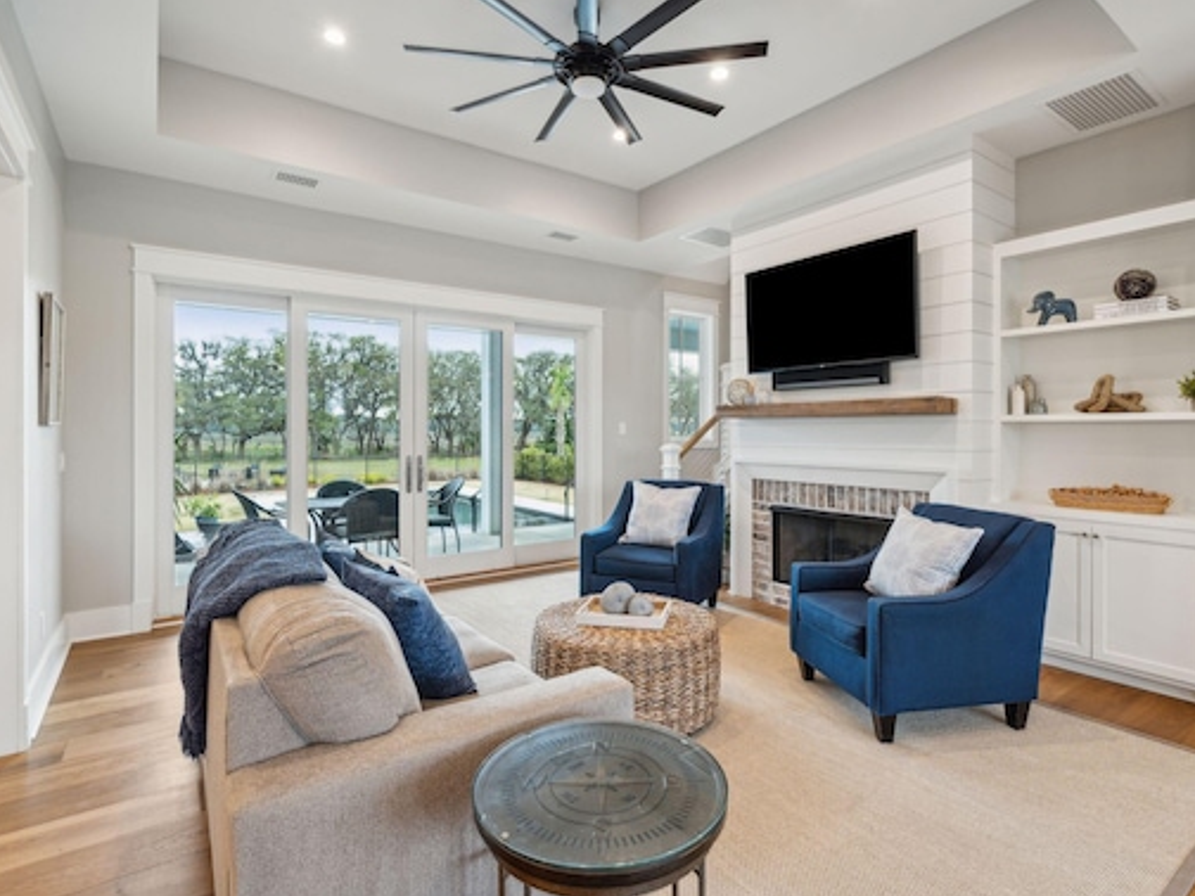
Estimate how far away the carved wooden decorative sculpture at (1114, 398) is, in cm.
340.6
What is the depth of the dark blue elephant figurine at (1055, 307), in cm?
364.2
